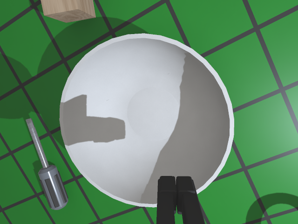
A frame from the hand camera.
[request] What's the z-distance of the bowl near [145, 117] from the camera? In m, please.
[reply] about 0.207 metres
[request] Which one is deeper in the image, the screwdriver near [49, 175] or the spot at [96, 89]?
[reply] the screwdriver near [49, 175]
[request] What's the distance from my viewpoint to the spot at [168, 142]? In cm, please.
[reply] about 20.7 centimetres
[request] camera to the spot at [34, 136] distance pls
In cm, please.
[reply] about 22.9 centimetres
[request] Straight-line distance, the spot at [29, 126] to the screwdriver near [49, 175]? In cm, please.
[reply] about 5.5 centimetres
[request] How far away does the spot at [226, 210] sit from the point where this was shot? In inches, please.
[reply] about 8.4 inches
